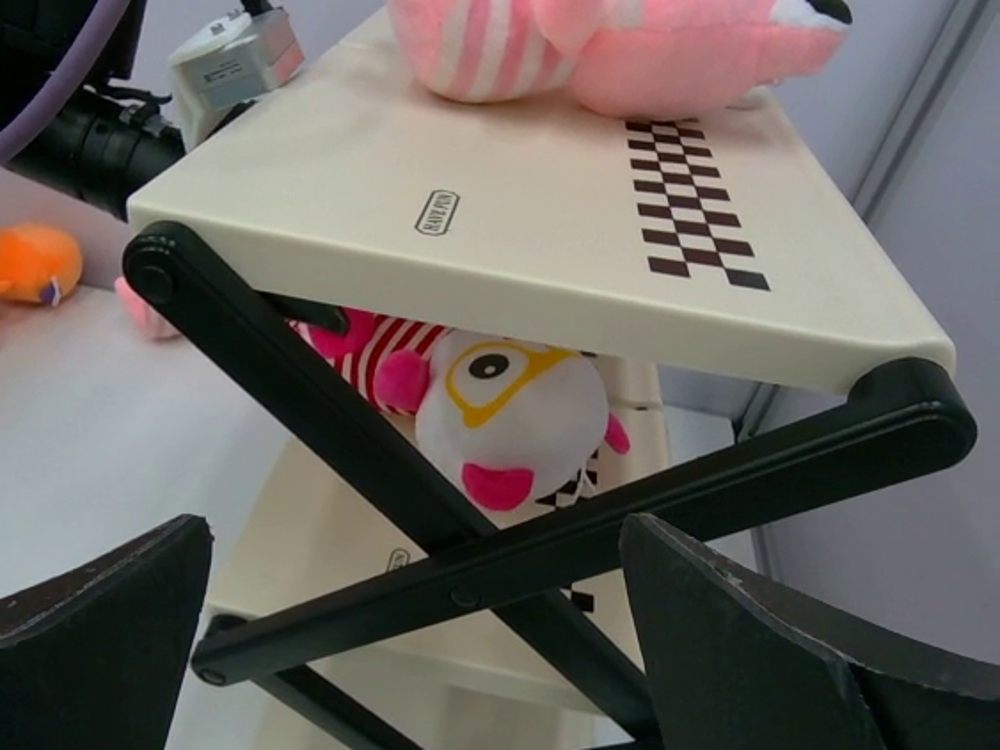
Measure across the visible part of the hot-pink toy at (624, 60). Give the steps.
Actual size: about 17.1 cm
Opposite edges: (409, 60), (826, 60)
Apparent size = 826 - 409 = 417 px
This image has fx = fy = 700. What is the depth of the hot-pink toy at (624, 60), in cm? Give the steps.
Depth = focal length * actual size / apparent size = 700 * 17.1 / 417 = 28.7 cm
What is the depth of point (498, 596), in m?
0.249
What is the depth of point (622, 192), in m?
0.261
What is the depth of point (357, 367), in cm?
38.5
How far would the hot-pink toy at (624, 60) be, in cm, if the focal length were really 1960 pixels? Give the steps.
Depth = focal length * actual size / apparent size = 1960 * 17.1 / 417 = 80.4 cm
